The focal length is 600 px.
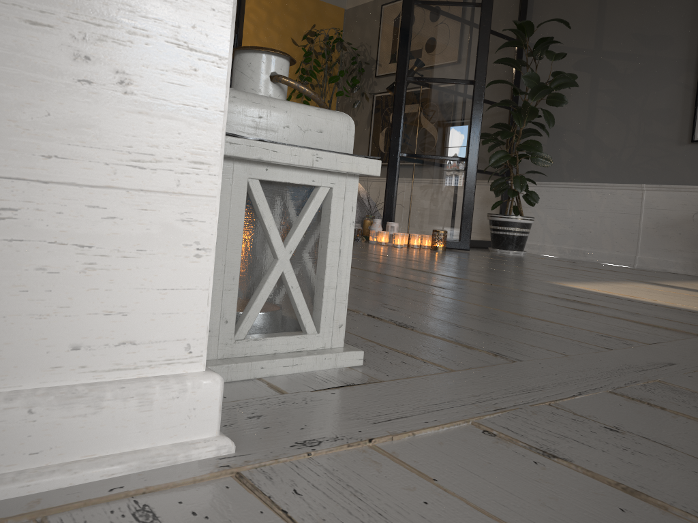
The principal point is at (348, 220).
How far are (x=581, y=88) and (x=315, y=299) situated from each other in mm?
4416

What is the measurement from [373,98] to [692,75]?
11.0 feet

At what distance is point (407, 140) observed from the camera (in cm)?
438

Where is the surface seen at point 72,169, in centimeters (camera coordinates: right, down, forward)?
(-22, -4, 49)

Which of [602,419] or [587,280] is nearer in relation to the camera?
[602,419]

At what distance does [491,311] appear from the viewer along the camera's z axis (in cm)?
164

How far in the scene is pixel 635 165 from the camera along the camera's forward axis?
4370 millimetres

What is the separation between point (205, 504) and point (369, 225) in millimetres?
4064

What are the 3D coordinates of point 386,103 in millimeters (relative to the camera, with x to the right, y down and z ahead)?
(412, -1268, 6561)

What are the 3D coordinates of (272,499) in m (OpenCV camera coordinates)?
(-0.06, 0.23, 0.50)

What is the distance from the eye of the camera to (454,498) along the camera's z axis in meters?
0.53

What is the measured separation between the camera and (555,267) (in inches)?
141

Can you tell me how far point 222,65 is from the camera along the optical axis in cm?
56

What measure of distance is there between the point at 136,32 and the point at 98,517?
0.39 metres

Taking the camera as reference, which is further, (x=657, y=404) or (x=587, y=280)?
(x=587, y=280)

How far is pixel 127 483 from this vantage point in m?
0.49

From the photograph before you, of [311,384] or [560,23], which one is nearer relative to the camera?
[311,384]

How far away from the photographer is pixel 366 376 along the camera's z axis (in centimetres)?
88

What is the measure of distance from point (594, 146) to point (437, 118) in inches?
50.8

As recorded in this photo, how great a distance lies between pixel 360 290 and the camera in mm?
1813

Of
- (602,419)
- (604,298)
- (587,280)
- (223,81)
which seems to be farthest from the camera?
(587,280)

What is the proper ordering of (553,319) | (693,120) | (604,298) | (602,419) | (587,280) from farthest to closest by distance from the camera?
(693,120) → (587,280) → (604,298) → (553,319) → (602,419)

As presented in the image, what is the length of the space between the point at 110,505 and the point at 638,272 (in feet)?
12.8
